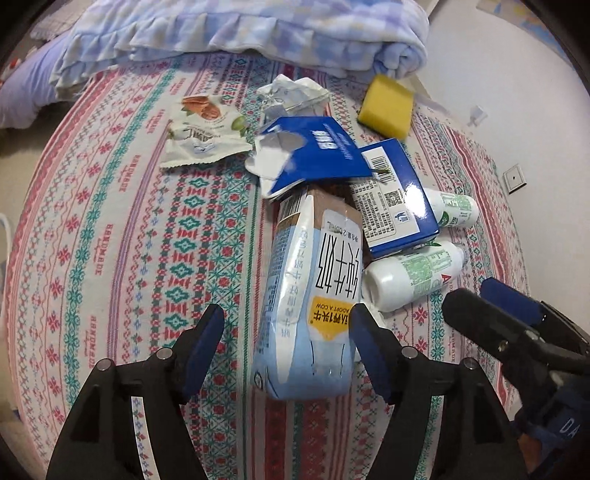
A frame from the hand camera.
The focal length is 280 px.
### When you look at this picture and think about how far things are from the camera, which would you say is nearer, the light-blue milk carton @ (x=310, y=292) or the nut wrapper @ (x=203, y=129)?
the light-blue milk carton

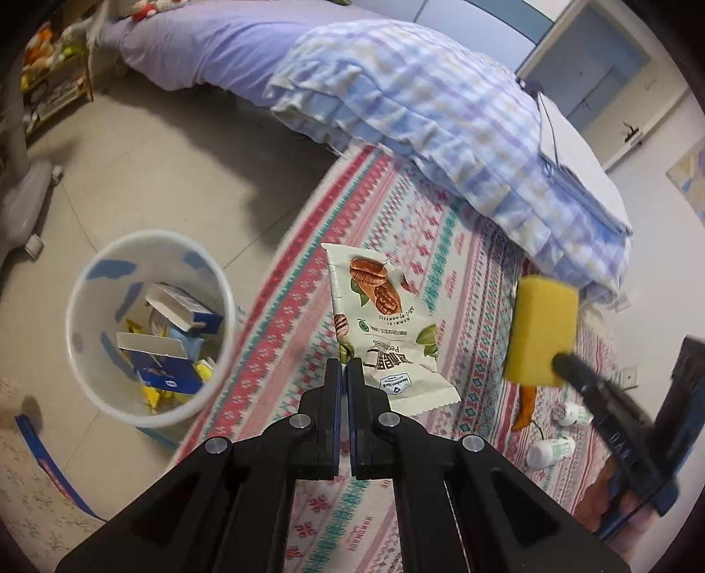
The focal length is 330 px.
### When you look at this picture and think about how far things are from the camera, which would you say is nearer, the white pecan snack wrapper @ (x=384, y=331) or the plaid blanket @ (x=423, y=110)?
the white pecan snack wrapper

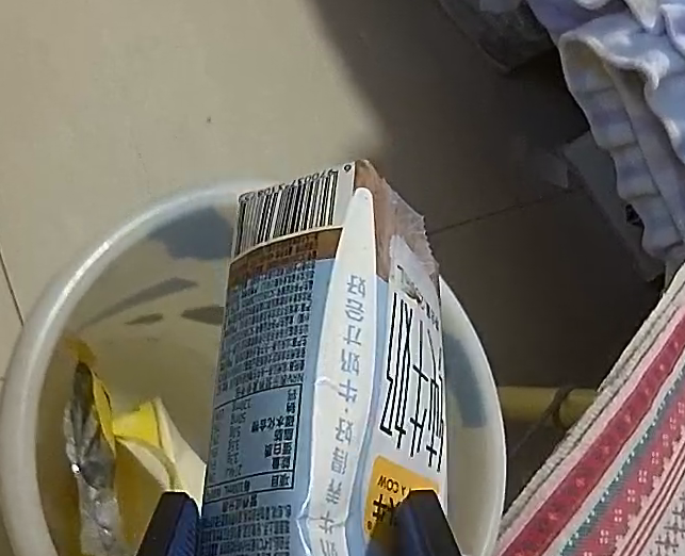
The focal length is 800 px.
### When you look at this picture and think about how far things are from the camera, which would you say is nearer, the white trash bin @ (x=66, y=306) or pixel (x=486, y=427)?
the white trash bin @ (x=66, y=306)

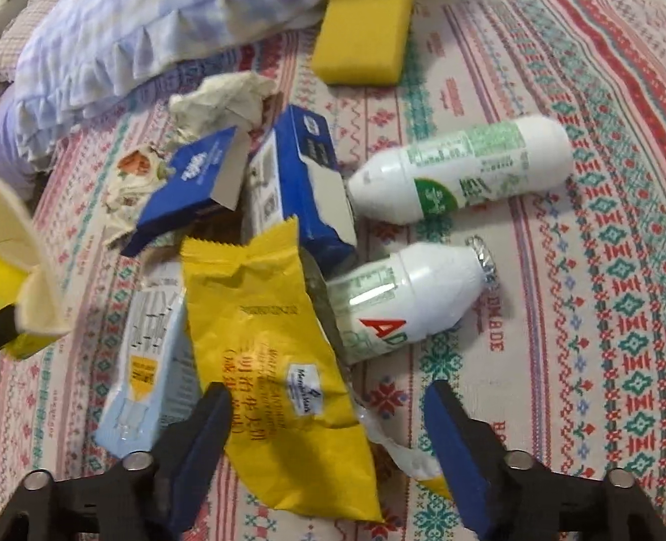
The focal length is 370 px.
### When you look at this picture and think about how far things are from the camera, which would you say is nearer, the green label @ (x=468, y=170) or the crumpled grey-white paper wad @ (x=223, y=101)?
the green label

